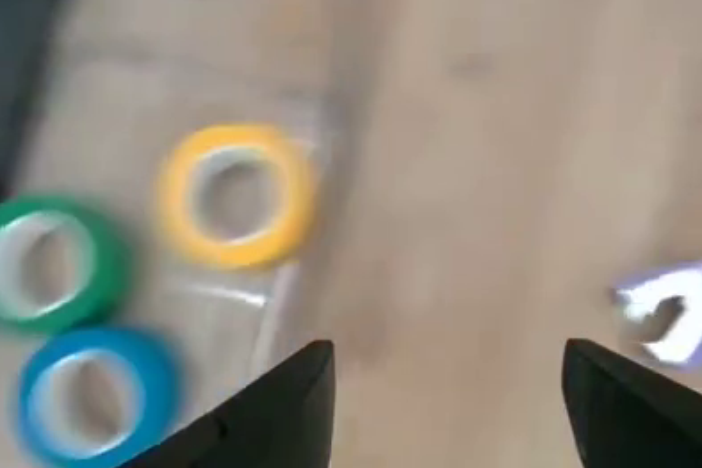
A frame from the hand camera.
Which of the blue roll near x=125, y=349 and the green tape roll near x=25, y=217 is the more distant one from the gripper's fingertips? the green tape roll
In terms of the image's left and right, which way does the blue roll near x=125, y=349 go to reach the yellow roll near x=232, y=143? right
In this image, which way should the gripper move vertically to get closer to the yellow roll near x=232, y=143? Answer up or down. up
